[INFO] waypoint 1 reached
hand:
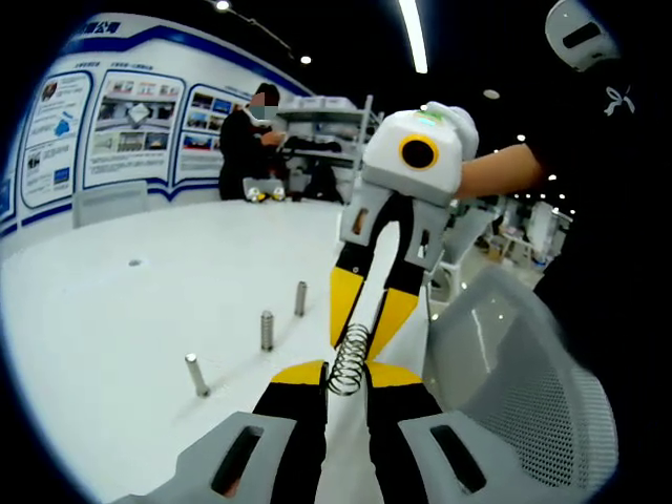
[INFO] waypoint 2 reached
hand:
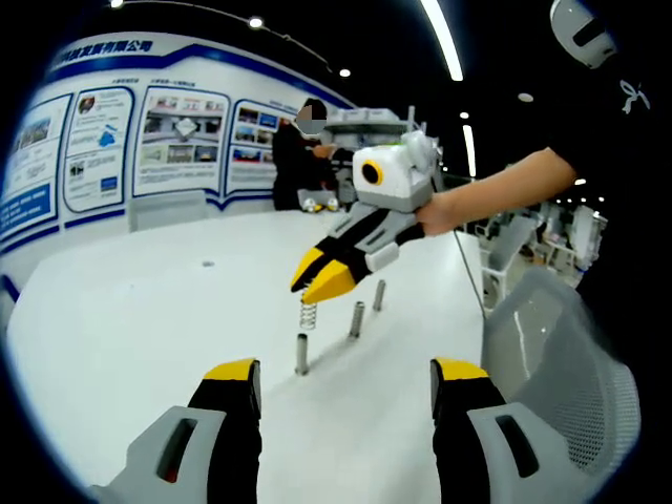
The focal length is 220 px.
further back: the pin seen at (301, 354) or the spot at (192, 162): The spot at (192, 162)
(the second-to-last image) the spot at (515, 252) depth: 408.5 centimetres
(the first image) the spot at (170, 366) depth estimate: 18.1 centimetres
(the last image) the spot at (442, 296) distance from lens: 48.0 centimetres
